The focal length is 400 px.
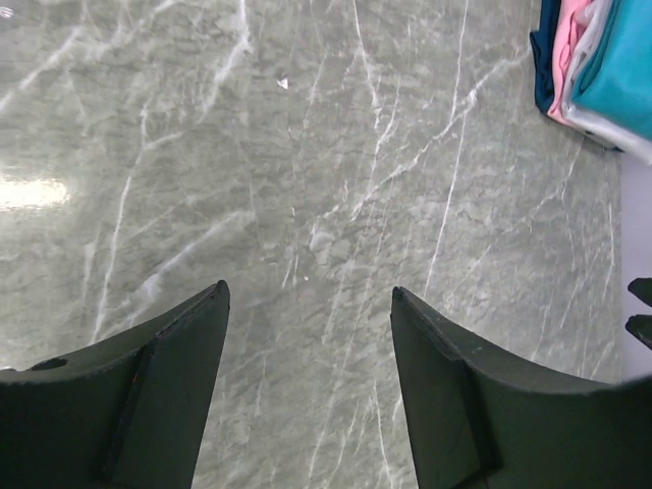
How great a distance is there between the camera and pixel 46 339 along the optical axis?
24.1 cm

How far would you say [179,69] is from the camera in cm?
27.7

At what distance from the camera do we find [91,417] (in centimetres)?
6.4

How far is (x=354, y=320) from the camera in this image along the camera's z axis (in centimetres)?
36.2

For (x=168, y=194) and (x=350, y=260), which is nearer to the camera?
(x=168, y=194)

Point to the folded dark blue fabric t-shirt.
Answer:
(542, 51)

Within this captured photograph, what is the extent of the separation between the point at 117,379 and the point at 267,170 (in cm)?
25.6

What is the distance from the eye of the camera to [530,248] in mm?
506

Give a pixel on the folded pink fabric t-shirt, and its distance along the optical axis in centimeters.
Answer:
(571, 47), 47.6 centimeters

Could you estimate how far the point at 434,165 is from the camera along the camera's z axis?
0.411 metres

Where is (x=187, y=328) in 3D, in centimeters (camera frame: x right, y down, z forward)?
(-3.7, 2.2, 10.7)

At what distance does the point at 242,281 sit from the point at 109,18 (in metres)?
0.196

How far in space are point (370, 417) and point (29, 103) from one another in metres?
0.358

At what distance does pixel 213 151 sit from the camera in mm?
291

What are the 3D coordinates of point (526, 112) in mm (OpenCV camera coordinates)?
(253, -168, 495)

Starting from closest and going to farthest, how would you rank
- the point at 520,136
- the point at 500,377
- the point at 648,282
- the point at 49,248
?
the point at 500,377 < the point at 49,248 < the point at 648,282 < the point at 520,136

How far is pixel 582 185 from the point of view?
57.2cm

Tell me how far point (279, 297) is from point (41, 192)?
17.6 centimetres

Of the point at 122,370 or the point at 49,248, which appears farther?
the point at 49,248
